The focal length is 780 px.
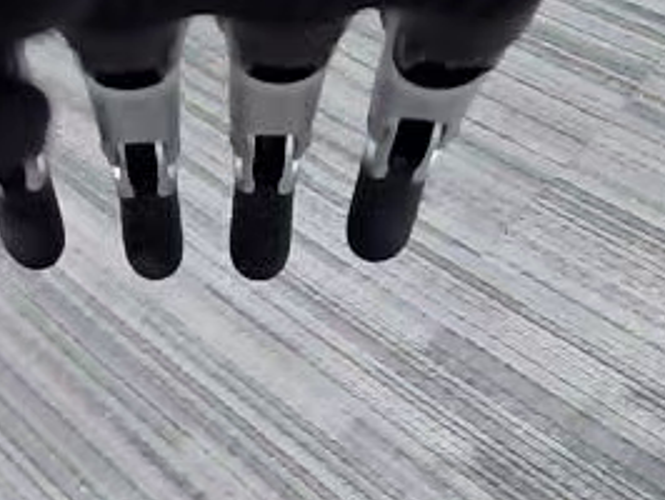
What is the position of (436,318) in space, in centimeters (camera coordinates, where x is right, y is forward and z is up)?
(8.1, 63.0, -5.5)

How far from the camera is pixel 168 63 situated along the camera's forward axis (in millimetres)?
146

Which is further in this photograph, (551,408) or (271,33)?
(551,408)

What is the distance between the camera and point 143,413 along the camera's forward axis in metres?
0.60

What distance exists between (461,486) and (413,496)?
0.03m

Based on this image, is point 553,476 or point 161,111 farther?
point 553,476

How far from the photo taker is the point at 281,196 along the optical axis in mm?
187

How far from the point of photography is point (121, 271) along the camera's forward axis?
683 millimetres

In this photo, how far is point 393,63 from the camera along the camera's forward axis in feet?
0.46

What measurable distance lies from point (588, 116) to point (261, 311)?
0.33 metres

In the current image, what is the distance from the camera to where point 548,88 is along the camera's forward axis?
0.76 meters

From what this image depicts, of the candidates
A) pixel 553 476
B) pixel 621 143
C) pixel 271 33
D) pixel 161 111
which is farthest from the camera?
pixel 621 143

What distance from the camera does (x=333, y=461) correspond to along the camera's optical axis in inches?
22.23

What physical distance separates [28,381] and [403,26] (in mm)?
586

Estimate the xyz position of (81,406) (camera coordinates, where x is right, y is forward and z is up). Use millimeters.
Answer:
(-204, 609, -124)

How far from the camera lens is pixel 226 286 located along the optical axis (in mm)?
664

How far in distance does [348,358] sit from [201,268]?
15.6 cm

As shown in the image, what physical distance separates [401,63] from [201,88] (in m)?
0.68

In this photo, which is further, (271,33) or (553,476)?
(553,476)

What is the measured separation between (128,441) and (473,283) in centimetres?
30.1

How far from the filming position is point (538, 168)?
2.335 ft

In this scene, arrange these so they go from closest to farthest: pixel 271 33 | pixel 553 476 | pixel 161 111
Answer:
pixel 271 33, pixel 161 111, pixel 553 476

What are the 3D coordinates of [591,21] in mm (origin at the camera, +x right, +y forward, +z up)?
(230, 804, 198)
